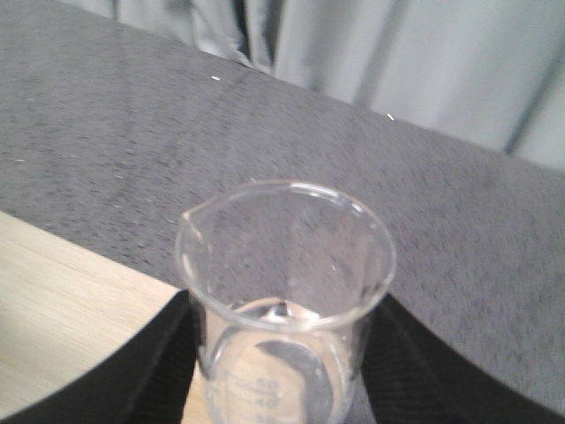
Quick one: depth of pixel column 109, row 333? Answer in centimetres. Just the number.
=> 25.5
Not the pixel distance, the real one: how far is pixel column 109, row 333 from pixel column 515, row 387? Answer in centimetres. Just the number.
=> 26.3
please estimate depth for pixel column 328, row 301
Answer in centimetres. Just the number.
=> 11.2
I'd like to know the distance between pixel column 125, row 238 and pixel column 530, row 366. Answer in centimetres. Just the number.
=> 30.5
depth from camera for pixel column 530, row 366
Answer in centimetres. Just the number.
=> 30.3
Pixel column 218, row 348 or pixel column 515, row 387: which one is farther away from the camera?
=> pixel column 515, row 387
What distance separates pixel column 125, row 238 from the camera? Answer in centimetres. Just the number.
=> 32.8
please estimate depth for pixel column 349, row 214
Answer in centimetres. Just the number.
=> 10.8
